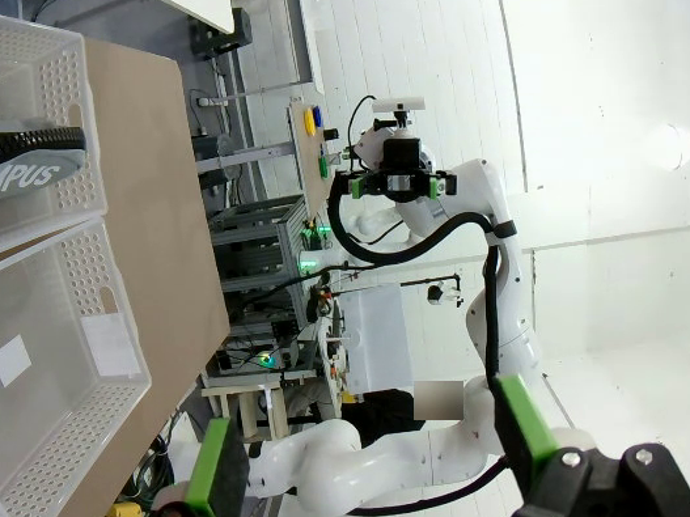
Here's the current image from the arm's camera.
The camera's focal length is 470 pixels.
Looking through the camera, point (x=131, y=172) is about 2.3 feet away.
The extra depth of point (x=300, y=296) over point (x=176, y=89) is 6.0 feet.
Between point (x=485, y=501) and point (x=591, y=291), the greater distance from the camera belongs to point (x=591, y=291).
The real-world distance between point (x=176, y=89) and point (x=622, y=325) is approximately 15.0 feet.
